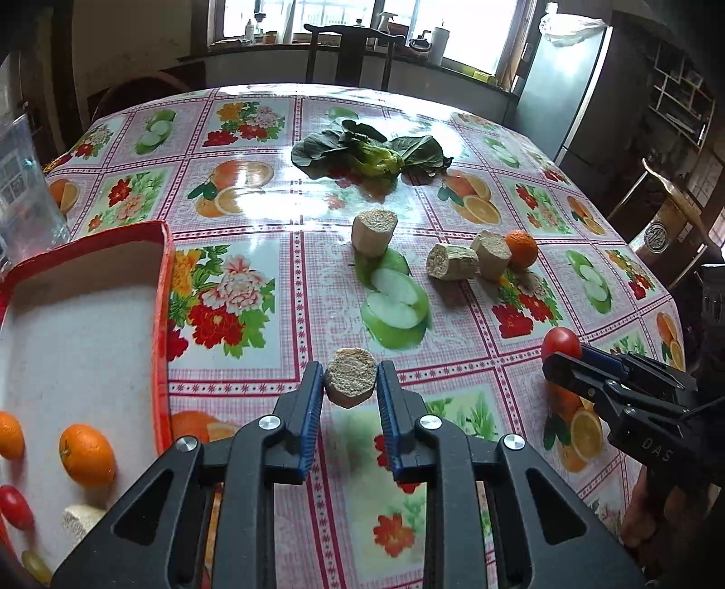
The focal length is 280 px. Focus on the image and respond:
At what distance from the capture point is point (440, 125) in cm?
35.0

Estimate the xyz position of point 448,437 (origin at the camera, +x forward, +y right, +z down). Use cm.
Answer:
(7.0, 2.9, 4.1)

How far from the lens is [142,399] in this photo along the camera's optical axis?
0.377 feet

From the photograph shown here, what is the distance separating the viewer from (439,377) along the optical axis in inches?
6.05

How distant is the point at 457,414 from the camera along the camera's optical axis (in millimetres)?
140

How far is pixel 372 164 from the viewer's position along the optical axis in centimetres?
24.8

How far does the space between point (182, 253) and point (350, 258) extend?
127mm

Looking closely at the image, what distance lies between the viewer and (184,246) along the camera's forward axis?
185 millimetres

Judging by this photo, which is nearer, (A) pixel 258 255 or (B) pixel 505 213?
(A) pixel 258 255

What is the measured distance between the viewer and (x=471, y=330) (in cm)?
17.7

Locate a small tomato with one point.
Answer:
[16,506]

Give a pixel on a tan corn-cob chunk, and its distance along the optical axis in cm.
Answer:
(351, 376), 11.3 cm

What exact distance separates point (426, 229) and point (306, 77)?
49.97 inches

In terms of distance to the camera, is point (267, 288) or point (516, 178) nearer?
point (267, 288)

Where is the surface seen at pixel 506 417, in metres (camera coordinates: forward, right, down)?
(0.141, 0.099, 0.075)

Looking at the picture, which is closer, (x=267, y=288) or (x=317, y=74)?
(x=267, y=288)

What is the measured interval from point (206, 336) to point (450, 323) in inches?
6.06

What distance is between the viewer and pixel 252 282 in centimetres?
17.4

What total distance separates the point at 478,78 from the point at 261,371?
5.947 feet

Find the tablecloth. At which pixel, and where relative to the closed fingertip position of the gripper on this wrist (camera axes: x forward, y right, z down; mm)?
(453, 344), offset (39, 68, -5)

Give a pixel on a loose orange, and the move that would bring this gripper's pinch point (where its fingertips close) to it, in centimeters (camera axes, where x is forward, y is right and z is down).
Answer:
[520,248], offset (7.9, 15.3, -7.8)
